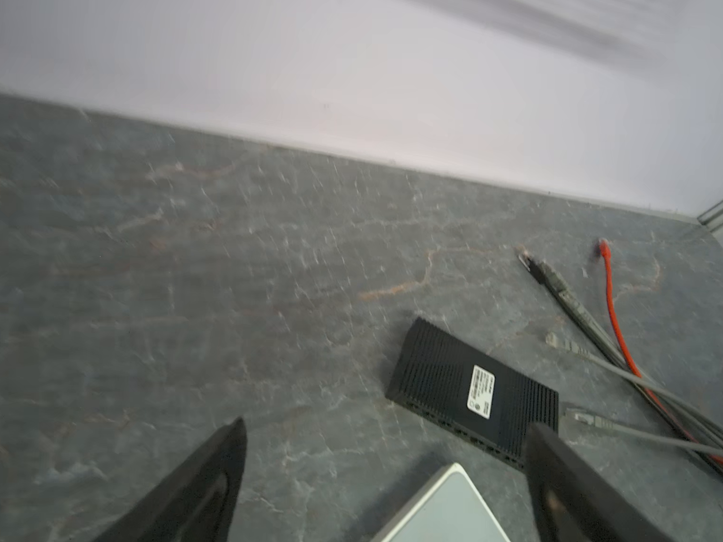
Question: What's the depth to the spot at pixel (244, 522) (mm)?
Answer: 210 mm

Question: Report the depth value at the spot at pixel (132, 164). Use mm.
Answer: 331 mm

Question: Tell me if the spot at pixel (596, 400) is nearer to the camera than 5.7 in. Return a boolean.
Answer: False

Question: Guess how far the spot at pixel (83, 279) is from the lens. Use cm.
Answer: 26.3 cm

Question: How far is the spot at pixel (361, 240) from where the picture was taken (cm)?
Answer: 35.0 cm

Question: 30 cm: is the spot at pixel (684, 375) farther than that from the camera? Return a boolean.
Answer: True

